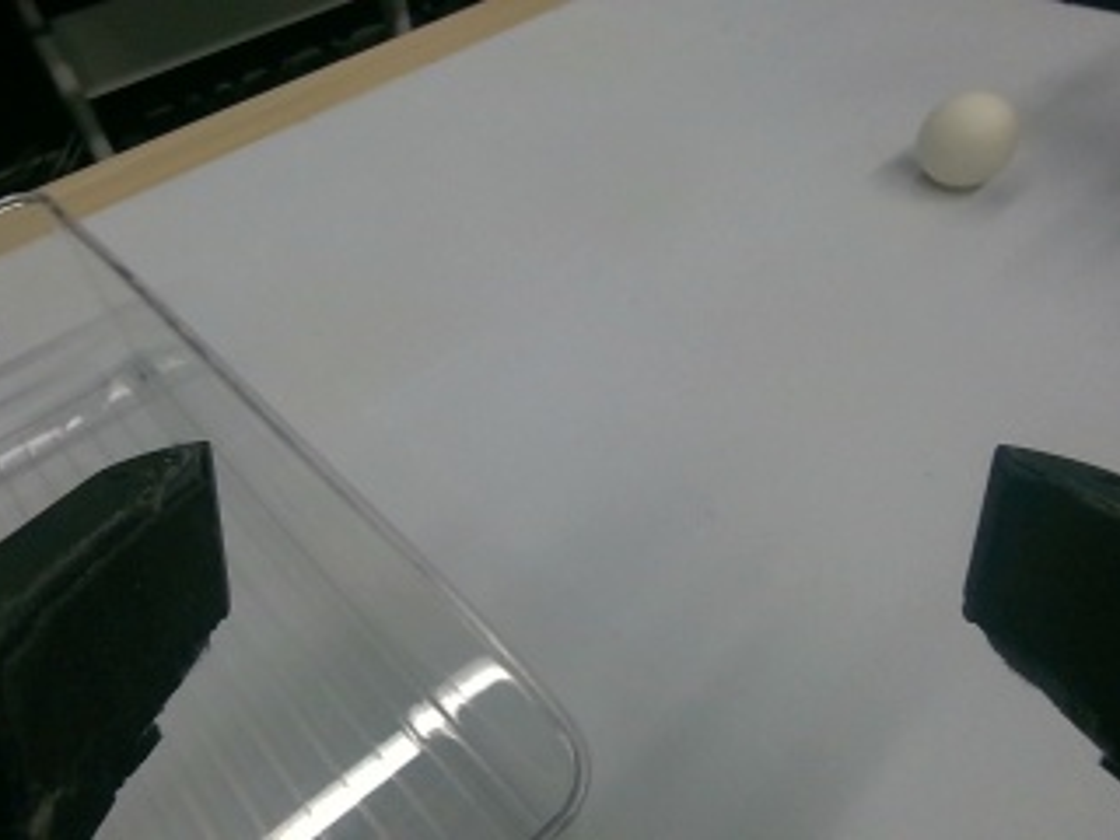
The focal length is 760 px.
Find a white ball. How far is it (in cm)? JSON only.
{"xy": [967, 131], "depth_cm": 32.6}
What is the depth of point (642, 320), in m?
0.313
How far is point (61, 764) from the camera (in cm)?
6.0
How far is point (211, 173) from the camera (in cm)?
42.0
